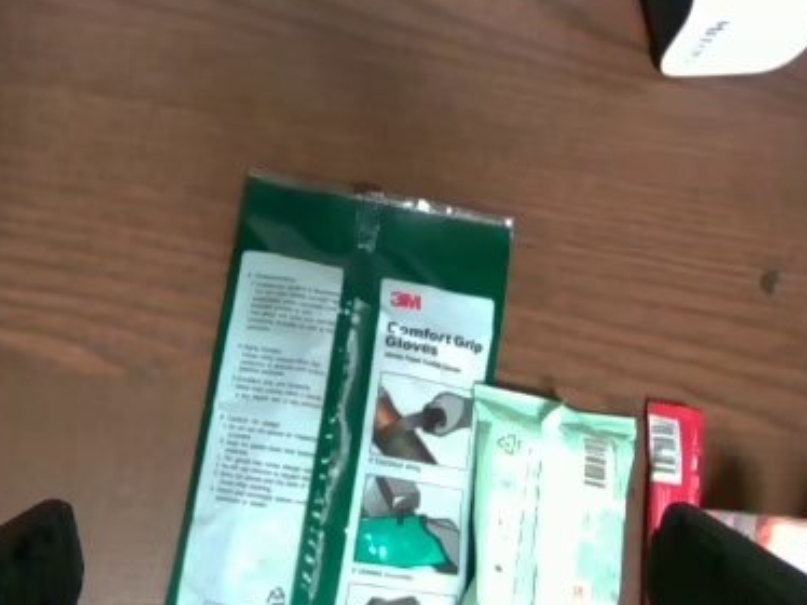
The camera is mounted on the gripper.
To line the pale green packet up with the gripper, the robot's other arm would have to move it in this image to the left.
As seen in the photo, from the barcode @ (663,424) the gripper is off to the left.
